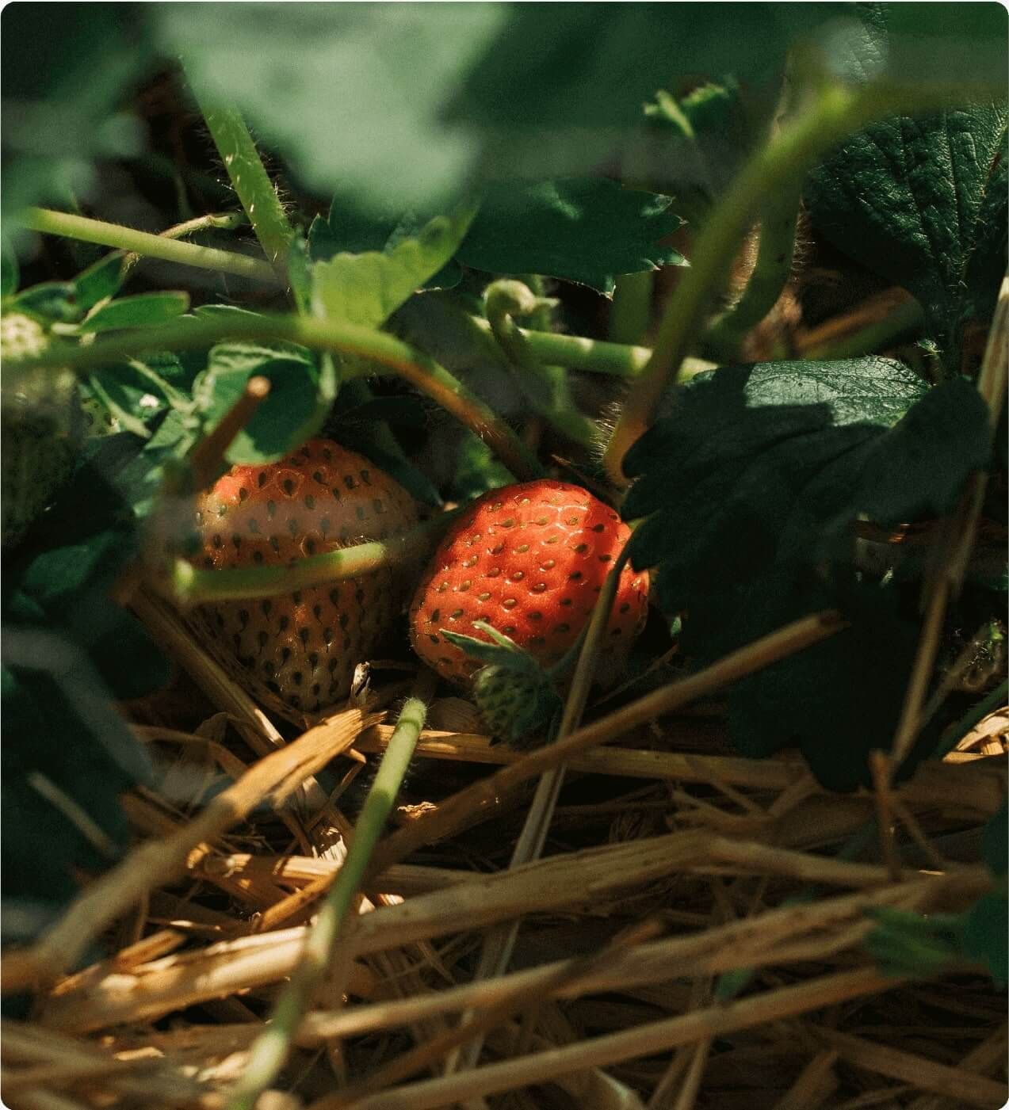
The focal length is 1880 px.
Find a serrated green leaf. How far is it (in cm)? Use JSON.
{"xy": [570, 231], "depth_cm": 26.9}
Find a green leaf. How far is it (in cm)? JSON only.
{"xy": [770, 545], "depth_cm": 24.7}
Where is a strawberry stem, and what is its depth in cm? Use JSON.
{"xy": [300, 570], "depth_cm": 25.8}
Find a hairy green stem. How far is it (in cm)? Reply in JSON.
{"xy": [740, 215], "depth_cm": 22.7}
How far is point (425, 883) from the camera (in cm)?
25.3
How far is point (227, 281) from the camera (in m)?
0.292
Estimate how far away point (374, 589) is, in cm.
28.4
